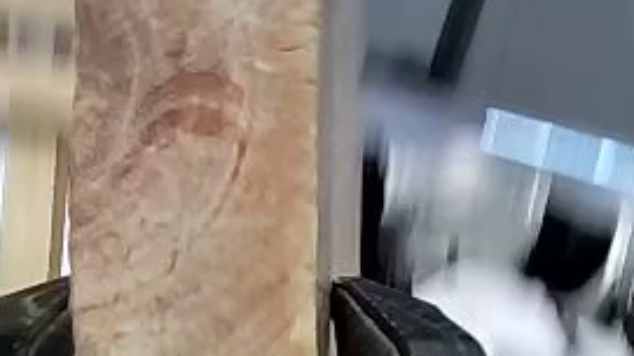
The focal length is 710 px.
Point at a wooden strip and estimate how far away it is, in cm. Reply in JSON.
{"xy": [200, 279], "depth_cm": 8.0}
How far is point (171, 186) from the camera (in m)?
0.08
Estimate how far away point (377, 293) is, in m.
0.09
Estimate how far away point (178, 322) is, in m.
0.08
